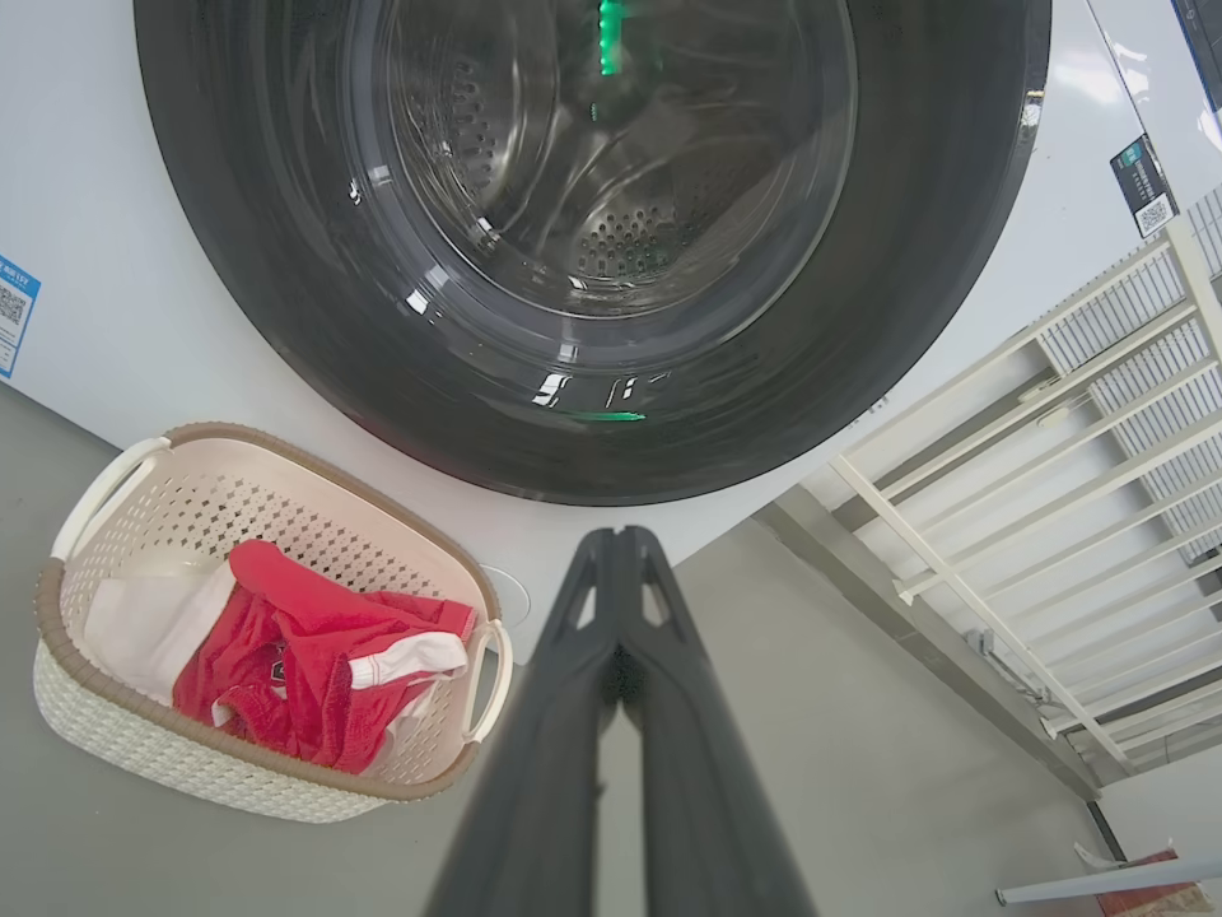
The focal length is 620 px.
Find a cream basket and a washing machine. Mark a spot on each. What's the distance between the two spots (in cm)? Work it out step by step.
Cream basket: at (213, 485), depth ≈ 46.7 cm
Washing machine: at (551, 250), depth ≈ 46.0 cm
Gap in the image plane ≈ 31.5 cm
Depth gap = 46.7 - 46.0 = 0.7 cm
Straight-line distance = √(gap in the image plane² + depth gap²) = √(31.5² + 0.7²) = 31.5 cm
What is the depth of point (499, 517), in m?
0.548
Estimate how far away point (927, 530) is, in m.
1.714
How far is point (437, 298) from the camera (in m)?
0.449
